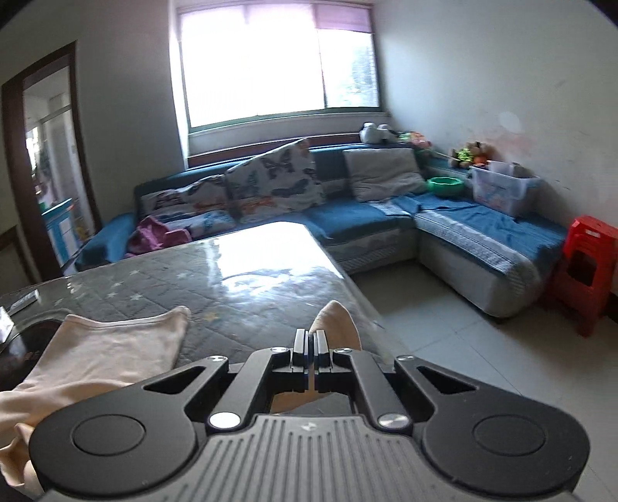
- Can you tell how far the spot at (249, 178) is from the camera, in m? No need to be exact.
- 1.82 m.
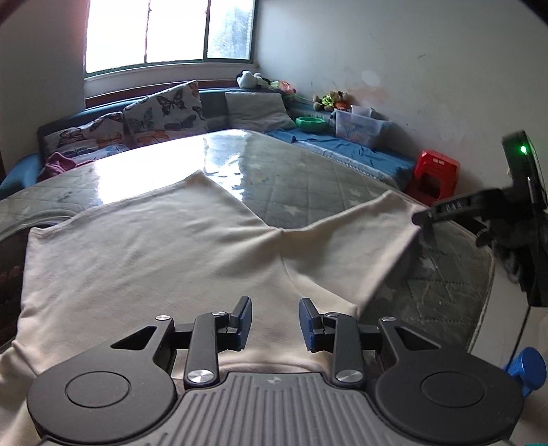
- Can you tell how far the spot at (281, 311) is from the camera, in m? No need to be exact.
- 0.18 m.
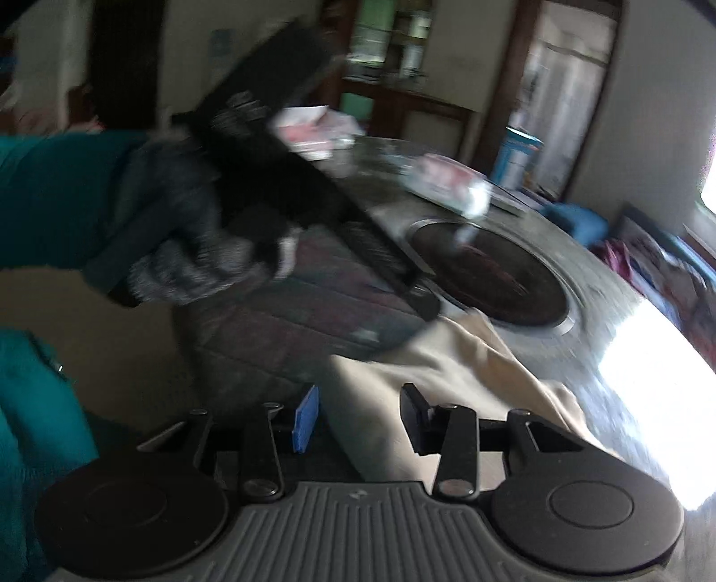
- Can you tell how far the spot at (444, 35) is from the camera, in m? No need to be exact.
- 1.97 m.
